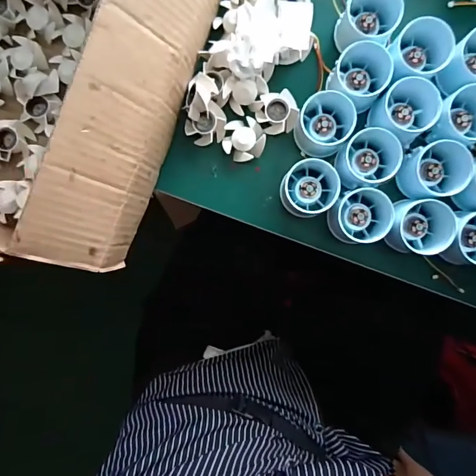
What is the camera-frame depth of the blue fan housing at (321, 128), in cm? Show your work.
Opposite edges: (325, 90), (325, 157)
Physical span parallel to the image plane: about 6.7 cm
Span in pixels = 157 - 90 = 67 px
Focal length: about 390 px
Depth = focal length * physical span / span in pixels = 390 * 6.7 / 67 = 39.0 cm
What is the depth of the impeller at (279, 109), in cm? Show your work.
Opposite edges: (285, 88), (285, 133)
Physical span parallel to the image plane: about 4.6 cm
Span in pixels = 133 - 88 = 45 px
Depth = focal length * physical span / span in pixels = 390 * 4.6 / 45 = 39.9 cm
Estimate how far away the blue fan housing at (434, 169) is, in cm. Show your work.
Opposite edges: (396, 173), (473, 173)
Physical span parallel to the image plane: about 7.5 cm
Span in pixels = 473 - 396 = 77 px
Depth = focal length * physical span / span in pixels = 390 * 7.5 / 77 = 38.0 cm
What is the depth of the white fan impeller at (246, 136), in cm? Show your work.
Opposite edges: (246, 116), (246, 162)
Physical span parallel to the image plane: about 4.8 cm
Span in pixels = 162 - 116 = 46 px
Depth = focal length * physical span / span in pixels = 390 * 4.8 / 46 = 40.7 cm
